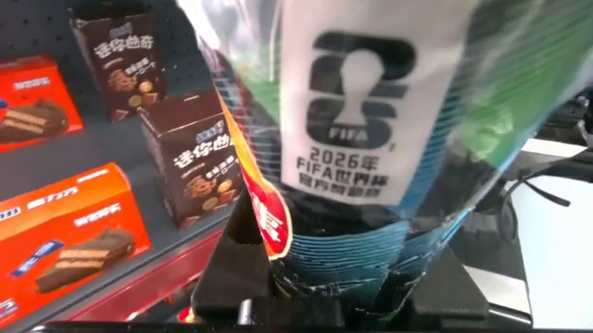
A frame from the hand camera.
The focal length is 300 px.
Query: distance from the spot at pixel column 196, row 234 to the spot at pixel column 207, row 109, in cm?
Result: 15.6cm
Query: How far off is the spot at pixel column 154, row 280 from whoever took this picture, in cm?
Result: 31.7cm
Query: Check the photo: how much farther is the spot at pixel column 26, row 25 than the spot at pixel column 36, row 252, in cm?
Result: 11.8cm
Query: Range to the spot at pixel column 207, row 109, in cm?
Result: 27.0cm
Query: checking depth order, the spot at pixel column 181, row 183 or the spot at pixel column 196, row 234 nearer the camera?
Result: the spot at pixel column 181, row 183
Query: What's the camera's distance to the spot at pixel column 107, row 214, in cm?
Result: 25.0cm
